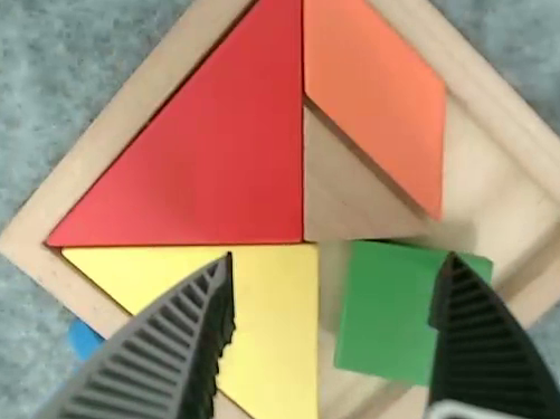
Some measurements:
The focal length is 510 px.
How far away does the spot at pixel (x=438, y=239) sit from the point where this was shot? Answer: 13.2 centimeters
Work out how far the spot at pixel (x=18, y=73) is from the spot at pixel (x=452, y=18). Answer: 10.5 centimeters
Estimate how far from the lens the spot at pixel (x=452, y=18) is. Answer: 11.9 centimeters
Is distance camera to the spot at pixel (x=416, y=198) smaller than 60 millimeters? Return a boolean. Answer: false
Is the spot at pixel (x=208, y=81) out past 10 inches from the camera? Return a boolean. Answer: false
